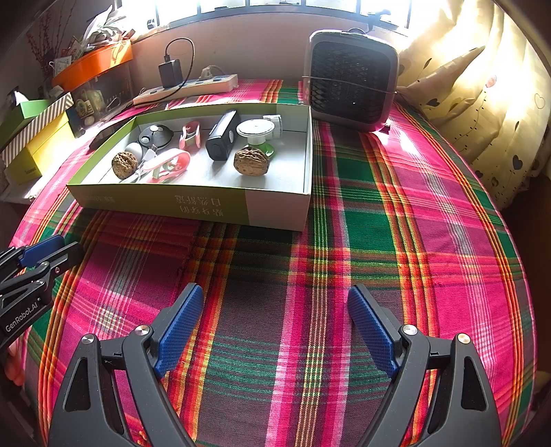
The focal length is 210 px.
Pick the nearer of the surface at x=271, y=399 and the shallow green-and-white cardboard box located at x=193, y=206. surface at x=271, y=399
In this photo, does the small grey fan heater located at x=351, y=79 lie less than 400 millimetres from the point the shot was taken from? Yes
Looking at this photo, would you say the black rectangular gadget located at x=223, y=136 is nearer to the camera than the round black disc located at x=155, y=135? Yes
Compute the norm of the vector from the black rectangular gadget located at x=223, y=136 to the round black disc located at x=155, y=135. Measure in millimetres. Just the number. 104
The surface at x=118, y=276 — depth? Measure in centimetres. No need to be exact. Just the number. 12
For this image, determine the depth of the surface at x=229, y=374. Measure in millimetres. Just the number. 91
